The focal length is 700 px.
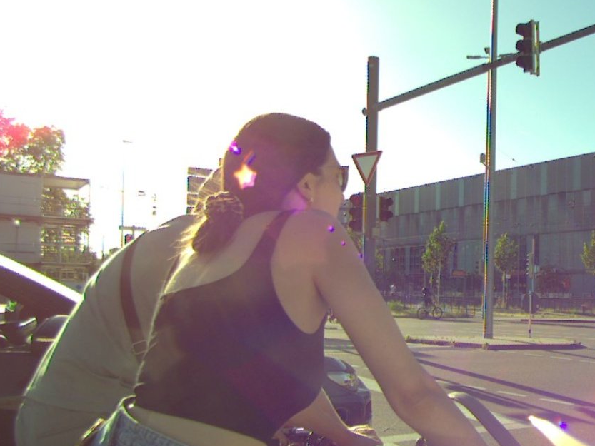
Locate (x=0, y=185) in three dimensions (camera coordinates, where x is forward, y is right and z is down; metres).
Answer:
(47.30, -18.27, -2.07)

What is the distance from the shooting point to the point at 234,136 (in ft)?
3.91

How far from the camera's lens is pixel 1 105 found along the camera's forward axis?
70056 mm

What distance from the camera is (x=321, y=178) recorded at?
1336 mm

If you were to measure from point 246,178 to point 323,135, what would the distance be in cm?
20

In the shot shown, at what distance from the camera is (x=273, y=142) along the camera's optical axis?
1.21 meters

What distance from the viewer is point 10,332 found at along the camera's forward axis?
8.98 feet

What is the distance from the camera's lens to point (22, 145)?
66458 mm

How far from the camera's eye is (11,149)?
6501 centimetres

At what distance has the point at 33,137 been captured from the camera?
74115mm

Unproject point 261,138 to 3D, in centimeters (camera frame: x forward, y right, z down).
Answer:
(123, -6, -14)

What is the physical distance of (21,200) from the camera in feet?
157

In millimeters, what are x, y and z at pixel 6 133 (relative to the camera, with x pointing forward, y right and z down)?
(67177, -25294, -7358)

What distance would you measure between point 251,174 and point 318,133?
0.14m
